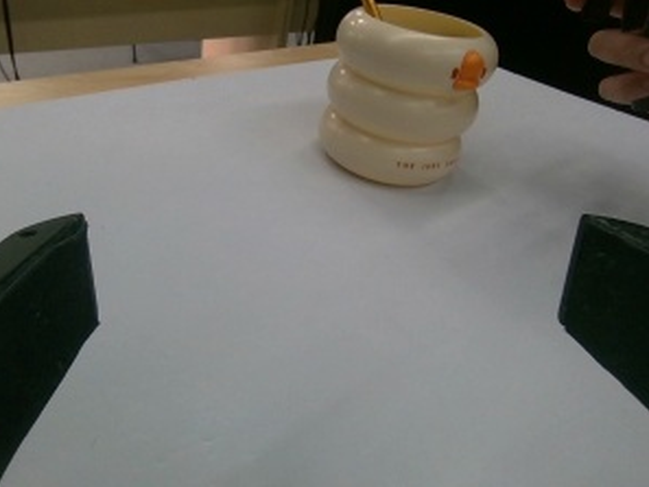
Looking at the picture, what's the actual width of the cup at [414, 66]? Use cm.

9.7 cm.

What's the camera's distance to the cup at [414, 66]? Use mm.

273 mm.

